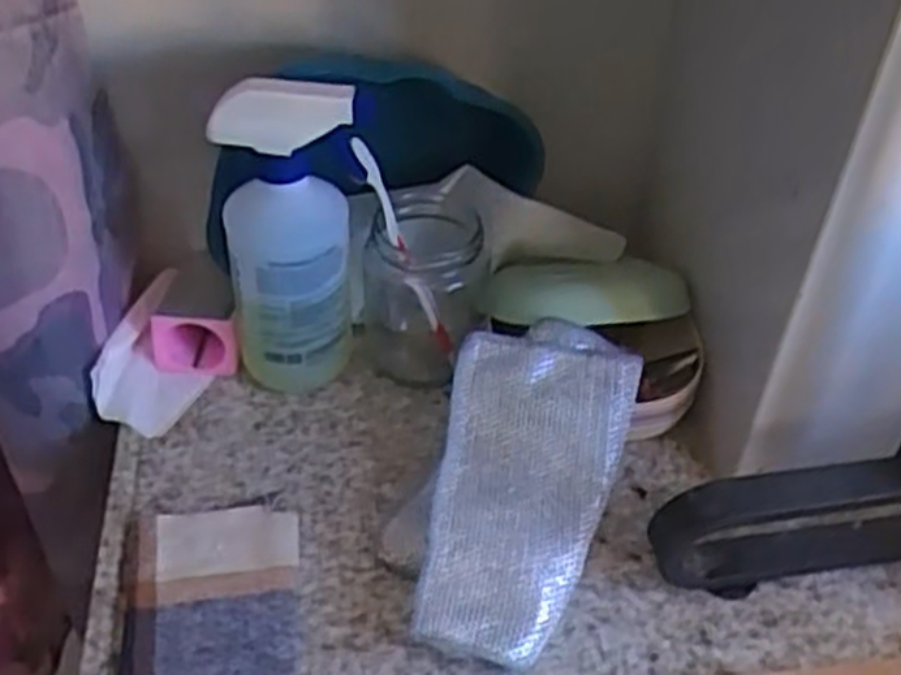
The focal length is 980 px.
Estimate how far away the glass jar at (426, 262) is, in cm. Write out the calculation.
Edges: (422, 199), (422, 386)
Actual size ≈ 12.2 cm
Size in pixels = 386 - 199 = 187 px
Distance = focal length * actual size / size in pixels = 980 * 12.2 / 187 = 63.9 cm
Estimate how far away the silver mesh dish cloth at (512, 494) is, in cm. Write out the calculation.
Edges: (560, 321), (479, 659)
Actual size ≈ 19.4 cm
Size in pixels = sqrt((560 - 479)^2 + (659 - 321)^2) = 348 px
Distance = focal length * actual size / size in pixels = 980 * 19.4 / 348 = 54.6 cm
